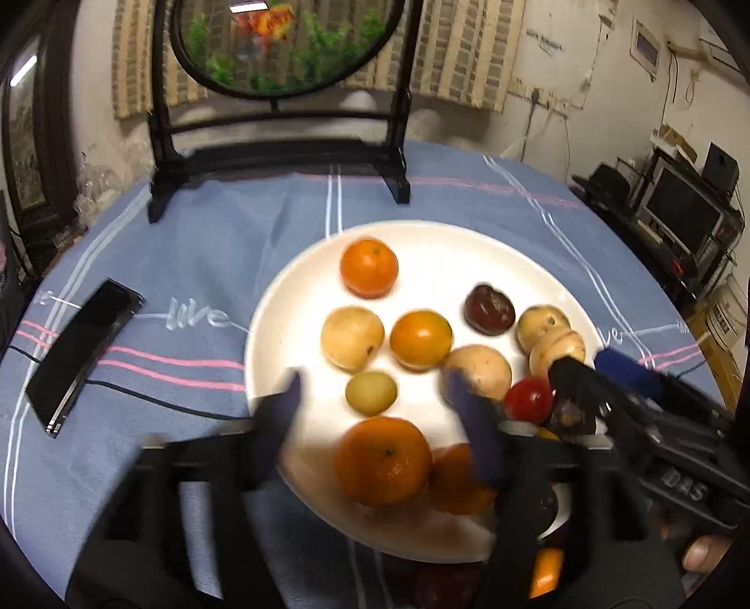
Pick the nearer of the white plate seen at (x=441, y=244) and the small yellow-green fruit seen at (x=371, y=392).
small yellow-green fruit
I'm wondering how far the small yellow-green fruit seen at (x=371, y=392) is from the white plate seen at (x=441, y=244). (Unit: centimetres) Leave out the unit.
15.8
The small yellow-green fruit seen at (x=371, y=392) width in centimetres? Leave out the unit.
2.6
